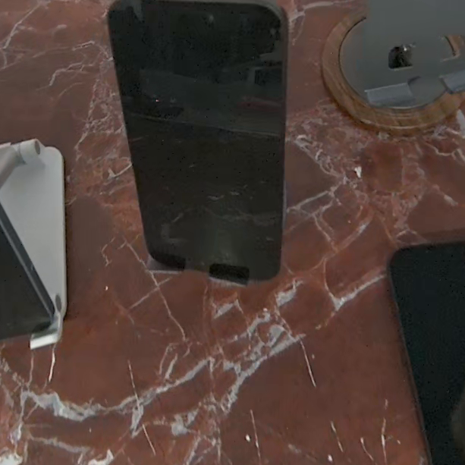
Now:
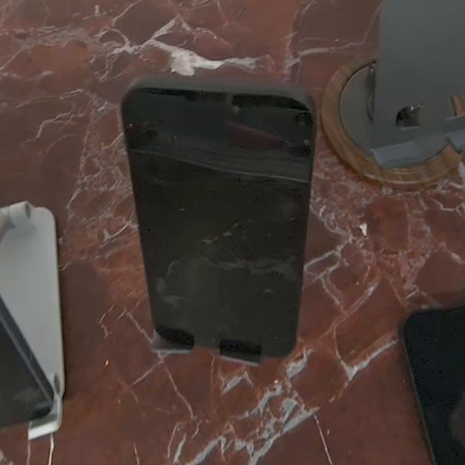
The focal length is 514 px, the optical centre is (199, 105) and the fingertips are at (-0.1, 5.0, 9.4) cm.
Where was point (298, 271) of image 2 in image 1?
[280, 197]
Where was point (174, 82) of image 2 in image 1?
out of view
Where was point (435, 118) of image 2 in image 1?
[428, 59]
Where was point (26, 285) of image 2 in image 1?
[33, 214]
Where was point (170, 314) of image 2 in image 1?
[163, 238]
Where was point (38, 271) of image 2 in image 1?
[45, 203]
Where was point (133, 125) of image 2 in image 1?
[119, 51]
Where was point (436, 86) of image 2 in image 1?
[427, 24]
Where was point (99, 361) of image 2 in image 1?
[99, 287]
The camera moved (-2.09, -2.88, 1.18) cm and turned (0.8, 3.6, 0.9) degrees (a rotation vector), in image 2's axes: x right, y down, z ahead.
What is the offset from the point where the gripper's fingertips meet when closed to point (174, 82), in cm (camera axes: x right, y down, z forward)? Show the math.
In image 1: out of view, so can't triangulate
Depth by eye ≈ 18.2 cm
Right of the camera = (x − centre x) × depth ÷ focal length = (174 − 199) × 18.2 ÷ 514 = -0.9 cm
Down from the camera = (y − centre y) × depth ÷ focal length = (82 − 105) × 18.2 ÷ 514 = -0.8 cm
From the fingertips = (right, down, depth) − fingertips = (-0.9, -0.8, 18.2) − (-0.1, 5.0, 9.4) = (-0.8, -5.8, 8.8) cm
Between the fingers? no
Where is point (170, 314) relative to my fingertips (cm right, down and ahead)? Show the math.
In image 1: (163, 238)
Lens distortion: small
Corrected for the turn = (163, 238) rotated by (-0.8, -3.6, -0.9) degrees = (132, 247)
Shift in y = 247 − 314 = -67 px
Pixels from centre = 247 − 105 = 142 px
Depth = (focal length × move down − pixels from centre × move ahead) ÷ shift = (514 × (-2.88) − 142 × 1.18) ÷ (-67) = (-1480.32 − 167.56) ÷ (-67) = -1647.88 ÷ (-67) = 24.6 cm
Right of the camera ≈ -1.4 cm
Down from the camera ≈ 9.4 cm
From the fingertips = (right, down, depth) − fingertips = (-1.4, 9.4, 24.6) − (-0.1, 5.0, 9.4) = (-1.3, 4.4, 15.2) cm
Between the fingers? no
